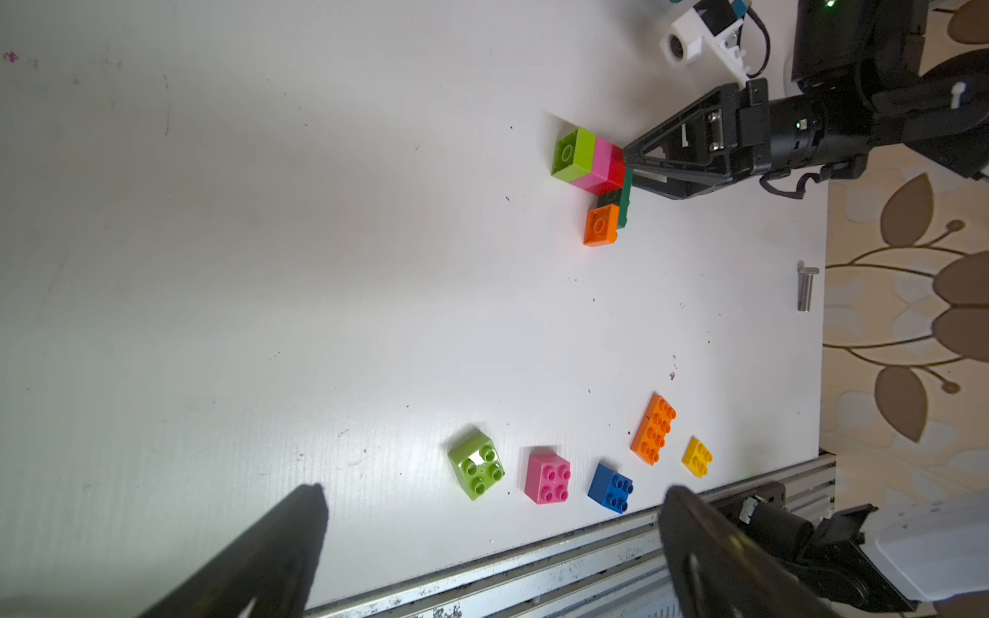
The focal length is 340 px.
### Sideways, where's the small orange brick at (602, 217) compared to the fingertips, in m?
0.103 metres right

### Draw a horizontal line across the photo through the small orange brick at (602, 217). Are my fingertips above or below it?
below

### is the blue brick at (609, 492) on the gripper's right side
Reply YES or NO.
YES

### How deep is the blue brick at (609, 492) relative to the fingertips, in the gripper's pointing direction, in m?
0.152 metres

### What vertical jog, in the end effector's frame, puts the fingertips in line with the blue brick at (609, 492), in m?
0.202 metres down

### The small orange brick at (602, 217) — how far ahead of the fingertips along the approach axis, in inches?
10.0 inches

